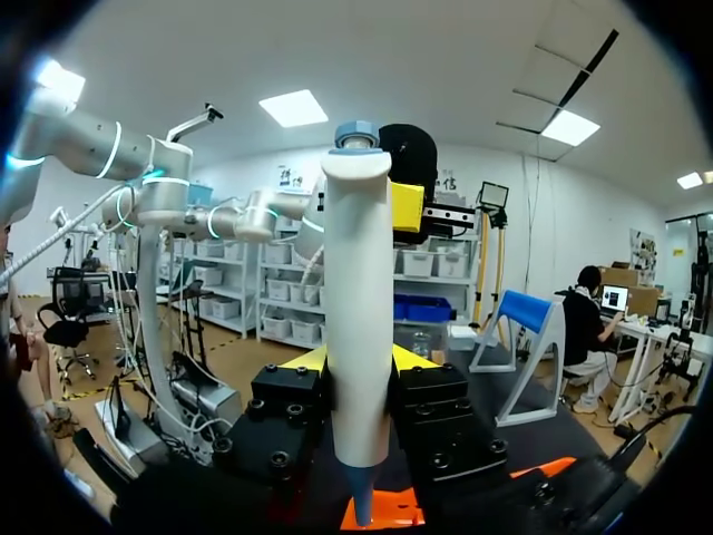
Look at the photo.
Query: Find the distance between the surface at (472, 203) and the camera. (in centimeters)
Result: about 253.8cm
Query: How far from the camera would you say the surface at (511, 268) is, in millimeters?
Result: about 2409mm
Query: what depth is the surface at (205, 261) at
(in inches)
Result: about 124.3in
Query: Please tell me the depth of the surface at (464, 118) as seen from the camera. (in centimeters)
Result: about 201.9cm
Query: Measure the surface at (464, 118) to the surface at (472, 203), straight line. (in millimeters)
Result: about 1014mm
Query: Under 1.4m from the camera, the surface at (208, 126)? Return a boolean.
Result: false
